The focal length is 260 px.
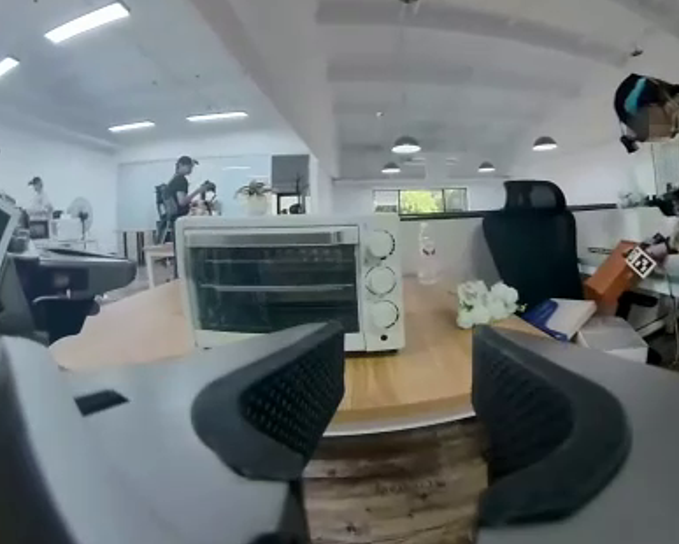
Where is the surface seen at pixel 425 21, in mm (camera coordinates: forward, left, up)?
(2363, -968, 3258)

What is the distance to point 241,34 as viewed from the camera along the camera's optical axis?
1.233 m

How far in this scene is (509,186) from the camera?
95.1cm

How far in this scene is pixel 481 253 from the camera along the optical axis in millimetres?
1060

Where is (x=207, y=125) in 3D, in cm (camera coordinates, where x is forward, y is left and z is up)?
(529.8, 311.2, 304.1)

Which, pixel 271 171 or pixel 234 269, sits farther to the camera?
pixel 271 171

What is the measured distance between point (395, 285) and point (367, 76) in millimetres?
4763

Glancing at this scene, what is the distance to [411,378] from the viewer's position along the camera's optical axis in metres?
0.434

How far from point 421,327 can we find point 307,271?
1.024ft

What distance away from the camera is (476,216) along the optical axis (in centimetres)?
103.6

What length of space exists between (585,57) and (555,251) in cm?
468.0

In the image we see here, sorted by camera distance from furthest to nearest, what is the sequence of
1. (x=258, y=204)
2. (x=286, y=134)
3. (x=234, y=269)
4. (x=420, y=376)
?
1. (x=286, y=134)
2. (x=258, y=204)
3. (x=234, y=269)
4. (x=420, y=376)

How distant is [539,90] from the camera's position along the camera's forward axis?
3393 millimetres

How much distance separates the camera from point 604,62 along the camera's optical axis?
6.957 ft

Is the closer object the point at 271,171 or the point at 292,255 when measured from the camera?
the point at 292,255

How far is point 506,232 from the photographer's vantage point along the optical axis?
96.3 centimetres

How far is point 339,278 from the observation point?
1.606 ft

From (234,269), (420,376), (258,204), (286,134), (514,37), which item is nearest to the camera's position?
(420,376)

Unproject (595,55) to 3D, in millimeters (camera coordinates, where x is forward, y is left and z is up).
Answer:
(2041, -4108, 3398)

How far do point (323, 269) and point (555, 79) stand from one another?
576.7cm

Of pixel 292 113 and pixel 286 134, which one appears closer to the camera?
pixel 292 113

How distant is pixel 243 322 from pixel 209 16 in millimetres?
1646

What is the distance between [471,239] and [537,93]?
210.13 inches
